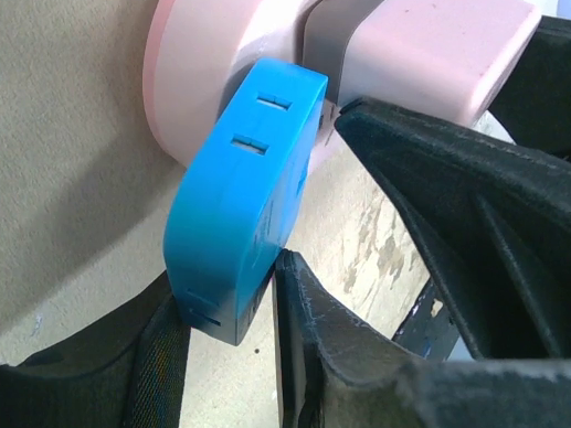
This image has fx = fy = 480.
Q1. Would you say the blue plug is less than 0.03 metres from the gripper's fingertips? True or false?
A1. False.

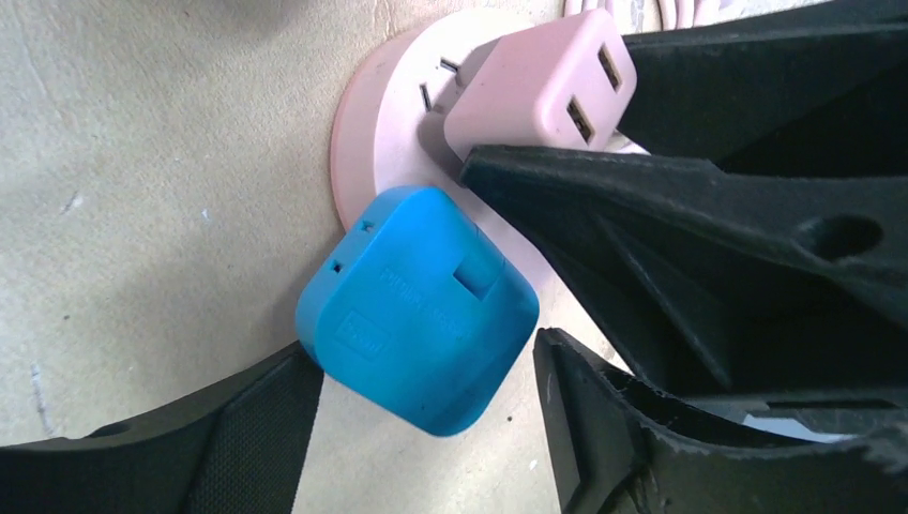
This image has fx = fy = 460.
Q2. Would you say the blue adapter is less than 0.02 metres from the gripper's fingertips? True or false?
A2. False.

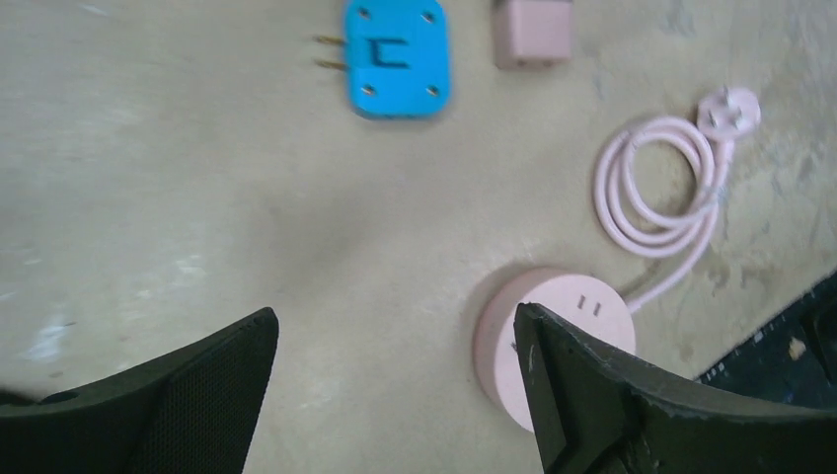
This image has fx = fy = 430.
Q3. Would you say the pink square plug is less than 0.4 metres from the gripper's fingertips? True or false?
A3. True.

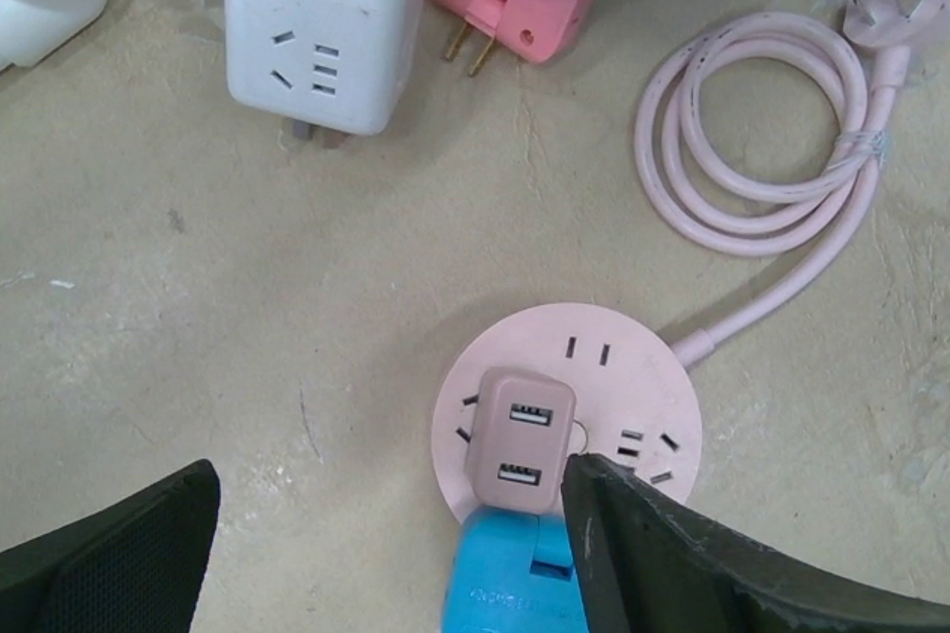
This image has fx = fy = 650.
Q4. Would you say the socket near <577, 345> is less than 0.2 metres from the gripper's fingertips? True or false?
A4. True.

